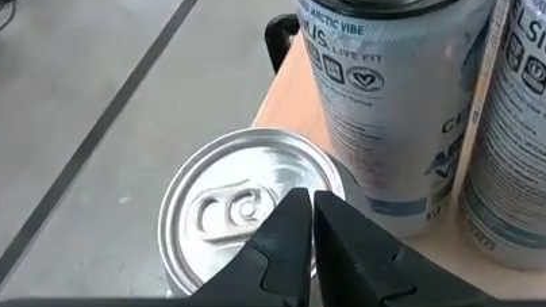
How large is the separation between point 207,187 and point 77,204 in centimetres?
154.4

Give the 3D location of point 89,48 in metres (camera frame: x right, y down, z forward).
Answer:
(-0.821, -0.474, 1.930)

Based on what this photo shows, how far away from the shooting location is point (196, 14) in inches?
73.95

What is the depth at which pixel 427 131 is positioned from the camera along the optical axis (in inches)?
5.60

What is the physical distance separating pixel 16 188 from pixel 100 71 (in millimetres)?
571

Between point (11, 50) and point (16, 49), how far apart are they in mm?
28

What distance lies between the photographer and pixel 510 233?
7.02 inches

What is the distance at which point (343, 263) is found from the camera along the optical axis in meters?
0.076

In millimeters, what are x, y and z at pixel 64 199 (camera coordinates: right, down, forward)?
(-736, 161, 1544)

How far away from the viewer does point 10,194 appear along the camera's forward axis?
160.9cm

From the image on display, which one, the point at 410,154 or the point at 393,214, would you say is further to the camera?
the point at 393,214

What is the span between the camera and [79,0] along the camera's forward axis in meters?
2.129

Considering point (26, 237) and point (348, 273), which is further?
point (26, 237)

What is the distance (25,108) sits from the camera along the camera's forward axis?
182.3 centimetres

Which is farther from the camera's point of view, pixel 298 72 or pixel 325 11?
pixel 298 72

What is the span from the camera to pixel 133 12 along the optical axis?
6.508 ft

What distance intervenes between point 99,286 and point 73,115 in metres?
0.727
